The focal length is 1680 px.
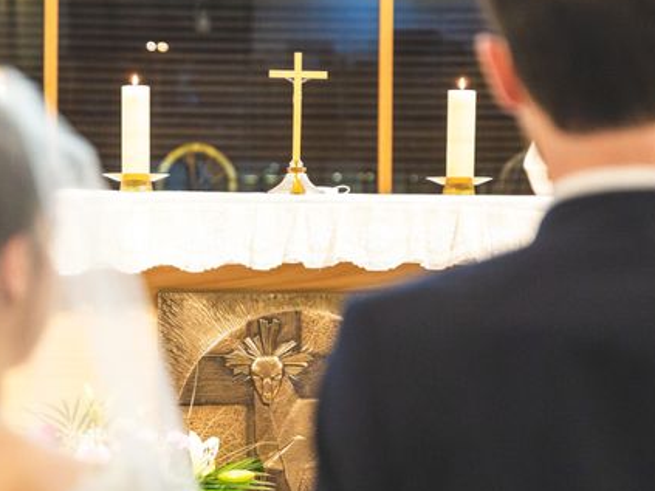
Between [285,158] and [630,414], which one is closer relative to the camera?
[630,414]

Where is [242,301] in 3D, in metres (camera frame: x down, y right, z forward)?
(0.18, -0.28, 5.54)

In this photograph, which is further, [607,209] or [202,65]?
[202,65]

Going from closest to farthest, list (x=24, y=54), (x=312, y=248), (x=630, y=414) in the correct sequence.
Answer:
(x=630, y=414)
(x=312, y=248)
(x=24, y=54)

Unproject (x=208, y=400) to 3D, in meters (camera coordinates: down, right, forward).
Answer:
(0.51, -0.39, 5.53)

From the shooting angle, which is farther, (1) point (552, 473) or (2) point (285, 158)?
(2) point (285, 158)

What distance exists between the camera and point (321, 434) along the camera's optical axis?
4.94 feet

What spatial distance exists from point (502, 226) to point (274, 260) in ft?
2.38

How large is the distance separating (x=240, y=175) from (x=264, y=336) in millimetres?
2710

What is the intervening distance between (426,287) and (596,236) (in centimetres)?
16

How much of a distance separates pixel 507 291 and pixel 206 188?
677cm

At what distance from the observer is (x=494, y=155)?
8279 millimetres

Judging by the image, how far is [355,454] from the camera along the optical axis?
1.46 m

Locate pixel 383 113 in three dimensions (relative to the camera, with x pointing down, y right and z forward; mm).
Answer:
(-638, 270, 8168)

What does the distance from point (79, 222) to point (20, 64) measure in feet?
21.2

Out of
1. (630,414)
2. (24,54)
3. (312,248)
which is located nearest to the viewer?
(630,414)

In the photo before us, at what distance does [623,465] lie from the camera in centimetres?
143

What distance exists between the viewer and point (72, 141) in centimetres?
177

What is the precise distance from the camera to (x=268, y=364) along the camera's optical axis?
18.2 ft

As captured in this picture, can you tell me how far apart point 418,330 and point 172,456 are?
3.02 feet

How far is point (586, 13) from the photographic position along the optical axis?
147cm

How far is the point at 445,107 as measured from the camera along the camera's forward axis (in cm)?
830

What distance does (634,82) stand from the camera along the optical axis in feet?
4.86
